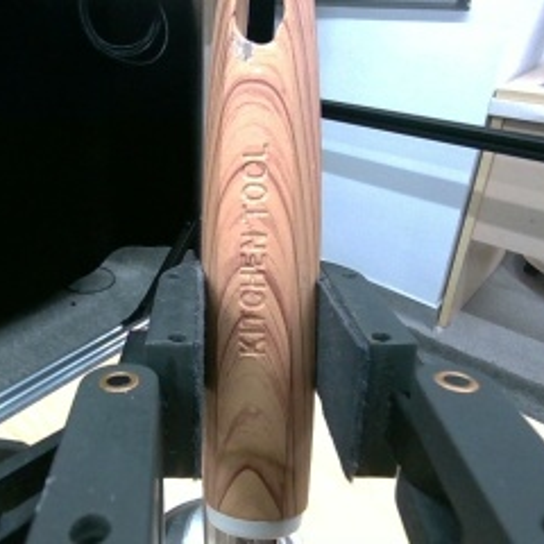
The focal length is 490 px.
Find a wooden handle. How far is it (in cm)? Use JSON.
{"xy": [259, 191], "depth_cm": 9.1}
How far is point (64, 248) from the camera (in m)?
1.634
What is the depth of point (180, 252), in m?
1.625
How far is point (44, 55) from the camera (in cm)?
131.5
